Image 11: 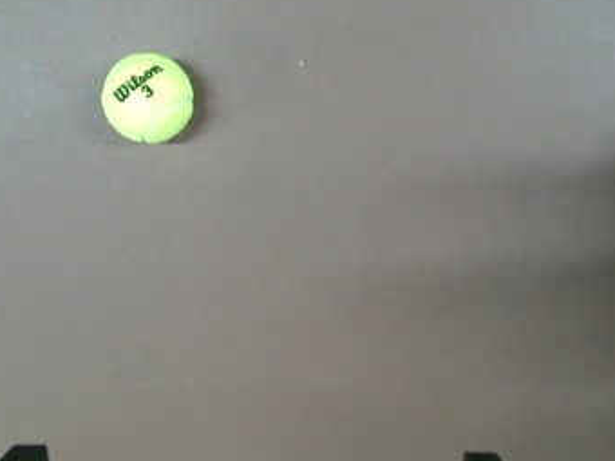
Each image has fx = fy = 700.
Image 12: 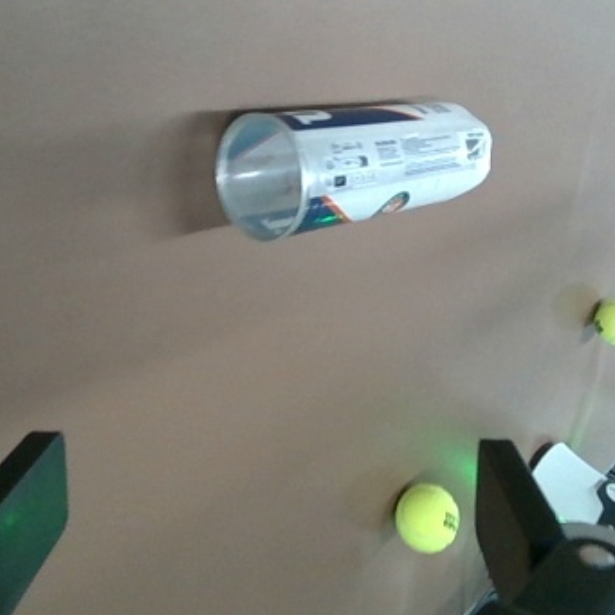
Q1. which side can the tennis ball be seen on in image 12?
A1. right

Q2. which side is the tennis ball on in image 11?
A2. left

